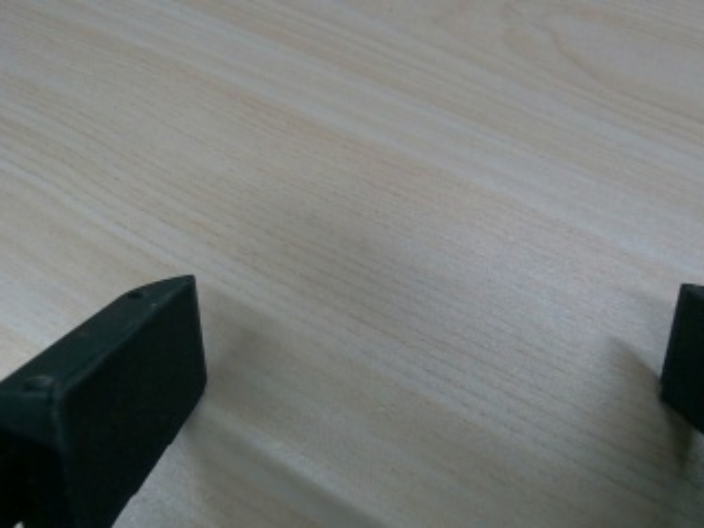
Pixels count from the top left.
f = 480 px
- Let me know the depth of pixel (205, 438). Answer in inches.
- Maybe 3.7 inches.
- depth from camera for pixel (689, 117)
Answer in inches.
- About 4.8 inches.
- Give me the range from the camera to pixel (377, 181). Answer in inches.
- It's roughly 4.6 inches from the lens.
- How far is pixel (533, 256) from pixel (689, 117), in inches?
- About 2.5 inches, straight-line.
- How far apart are pixel (7, 188) and pixel (205, 438) in real space, point to point, in inches?
- Somewhere around 3.3 inches.
- What's the depth to pixel (7, 188), in inches?
- The camera is 4.9 inches from pixel (7, 188).
- Identify the one closer to the camera: pixel (225, 139) or pixel (533, 256).
- Pixel (533, 256) sits closer.
- the depth at pixel (606, 183), in inches?
- Roughly 4.4 inches.
